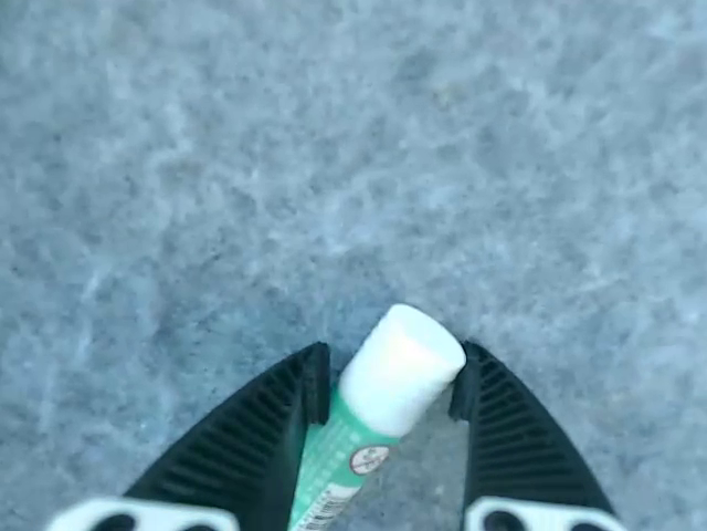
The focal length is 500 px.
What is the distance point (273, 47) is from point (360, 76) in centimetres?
1.8

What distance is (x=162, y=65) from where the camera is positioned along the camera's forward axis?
0.332 feet

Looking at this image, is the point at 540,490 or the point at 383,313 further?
the point at 383,313

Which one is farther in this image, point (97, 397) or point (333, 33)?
point (97, 397)

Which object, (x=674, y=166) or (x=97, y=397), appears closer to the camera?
(x=674, y=166)

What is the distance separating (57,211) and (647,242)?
0.131 m

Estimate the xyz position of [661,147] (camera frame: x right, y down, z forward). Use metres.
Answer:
(0.059, -0.024, 0.100)

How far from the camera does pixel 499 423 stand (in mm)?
95

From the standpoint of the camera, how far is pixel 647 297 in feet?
0.367

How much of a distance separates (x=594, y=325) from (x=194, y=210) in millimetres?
95

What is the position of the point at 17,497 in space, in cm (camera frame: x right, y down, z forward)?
(-10.3, 6.8, 14.6)

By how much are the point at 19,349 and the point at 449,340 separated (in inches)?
4.27

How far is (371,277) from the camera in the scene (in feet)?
0.375

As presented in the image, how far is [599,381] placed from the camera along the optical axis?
0.396ft

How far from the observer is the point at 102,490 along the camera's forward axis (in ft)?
0.468

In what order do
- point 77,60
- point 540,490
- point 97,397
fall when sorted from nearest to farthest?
1. point 540,490
2. point 77,60
3. point 97,397

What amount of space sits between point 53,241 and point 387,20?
0.090 metres

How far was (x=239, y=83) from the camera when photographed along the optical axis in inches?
3.99

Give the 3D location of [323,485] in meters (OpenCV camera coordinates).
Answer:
(-0.010, 0.052, 0.119)

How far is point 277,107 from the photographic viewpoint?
0.102 meters

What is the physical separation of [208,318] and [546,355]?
0.082 meters

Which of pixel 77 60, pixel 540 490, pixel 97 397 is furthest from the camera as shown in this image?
pixel 97 397

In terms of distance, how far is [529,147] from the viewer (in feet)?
0.333
